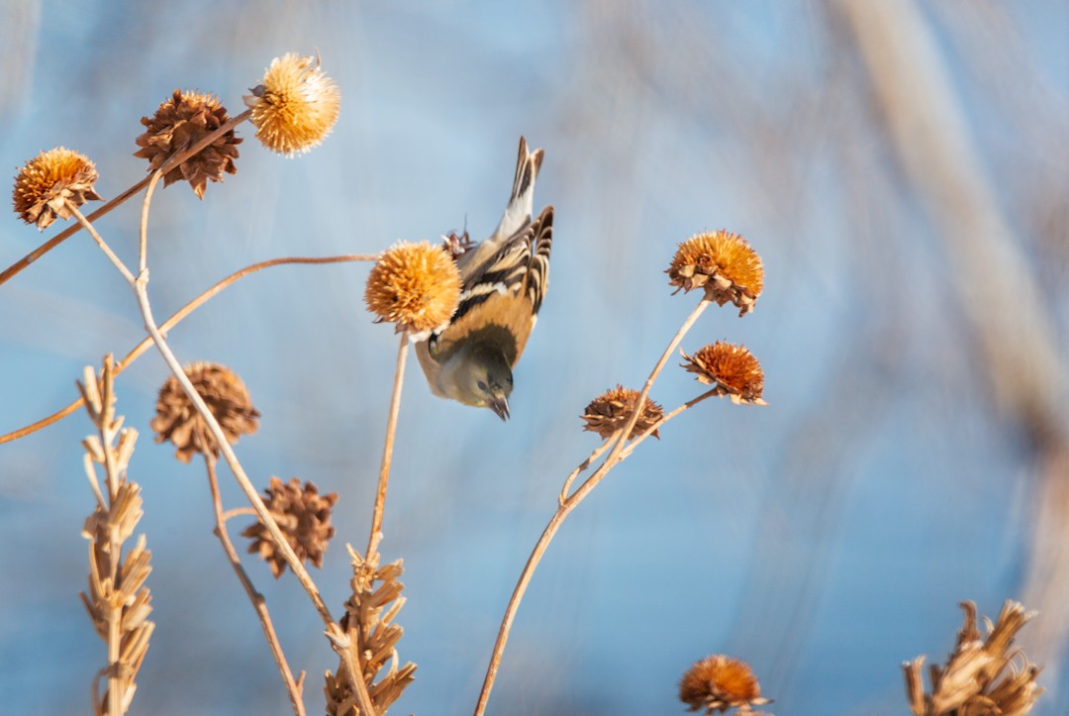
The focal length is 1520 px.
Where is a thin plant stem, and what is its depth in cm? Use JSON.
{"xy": [389, 445], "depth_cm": 56.0}
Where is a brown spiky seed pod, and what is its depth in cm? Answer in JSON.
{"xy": [217, 401], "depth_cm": 65.1}
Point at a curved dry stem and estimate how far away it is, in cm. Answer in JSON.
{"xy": [577, 498], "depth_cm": 55.9}
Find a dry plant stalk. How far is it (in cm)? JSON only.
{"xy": [107, 544], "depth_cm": 49.4}
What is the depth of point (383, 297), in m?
0.59
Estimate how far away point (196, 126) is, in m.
0.61
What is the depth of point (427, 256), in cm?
59.1
